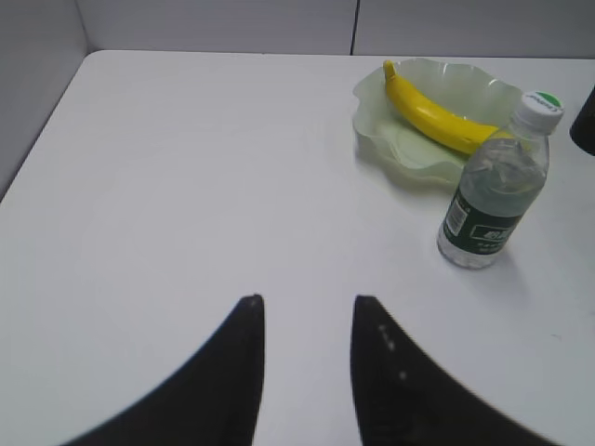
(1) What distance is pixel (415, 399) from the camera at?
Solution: Roughly 0.073 meters.
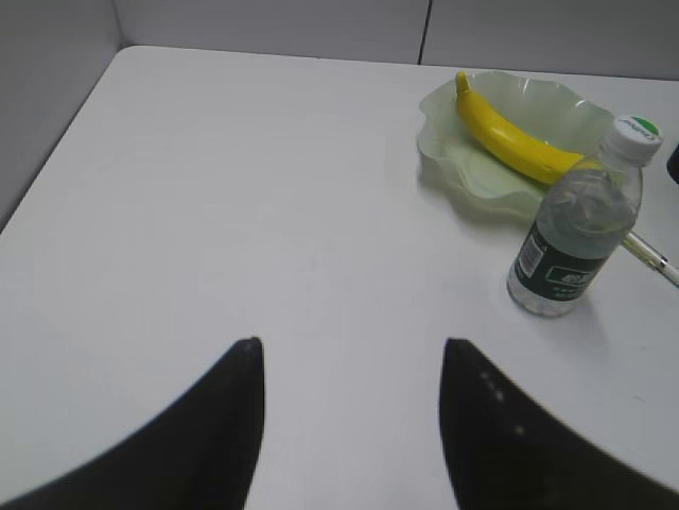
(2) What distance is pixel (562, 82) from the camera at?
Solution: Roughly 0.692 meters.
